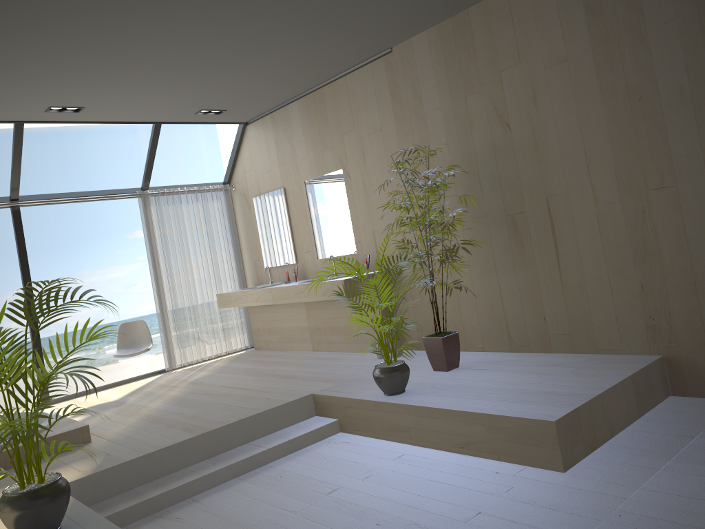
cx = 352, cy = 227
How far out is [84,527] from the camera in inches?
109

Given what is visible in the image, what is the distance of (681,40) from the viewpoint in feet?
12.2

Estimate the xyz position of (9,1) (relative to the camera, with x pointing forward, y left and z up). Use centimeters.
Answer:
(345, 194, 128)

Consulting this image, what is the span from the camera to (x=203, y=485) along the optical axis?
3.72 metres

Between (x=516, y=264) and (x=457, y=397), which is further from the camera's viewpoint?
(x=516, y=264)

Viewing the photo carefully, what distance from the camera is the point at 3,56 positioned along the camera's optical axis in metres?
4.19

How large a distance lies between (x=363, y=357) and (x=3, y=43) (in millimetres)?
3848

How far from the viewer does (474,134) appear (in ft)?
16.1

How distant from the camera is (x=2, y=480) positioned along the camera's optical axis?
377 centimetres

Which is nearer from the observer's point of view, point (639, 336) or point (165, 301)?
point (639, 336)

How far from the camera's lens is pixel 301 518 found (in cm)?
310

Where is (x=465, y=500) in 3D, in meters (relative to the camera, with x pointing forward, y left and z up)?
(2.98, -0.55, -1.33)

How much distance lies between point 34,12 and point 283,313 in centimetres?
420

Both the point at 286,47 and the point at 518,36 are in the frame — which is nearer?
the point at 518,36

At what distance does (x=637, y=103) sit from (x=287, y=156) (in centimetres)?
388

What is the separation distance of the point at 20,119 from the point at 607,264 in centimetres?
524

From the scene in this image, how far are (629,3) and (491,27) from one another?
3.48 feet

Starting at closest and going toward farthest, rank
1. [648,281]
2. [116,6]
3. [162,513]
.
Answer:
1. [162,513]
2. [116,6]
3. [648,281]

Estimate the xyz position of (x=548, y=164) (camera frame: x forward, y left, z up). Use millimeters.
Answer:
(4459, -1433, 465)

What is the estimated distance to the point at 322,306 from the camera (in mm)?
6443

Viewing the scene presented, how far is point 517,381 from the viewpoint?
13.1 feet

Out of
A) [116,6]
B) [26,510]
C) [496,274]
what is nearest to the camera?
[26,510]

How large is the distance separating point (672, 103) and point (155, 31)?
3.44 metres
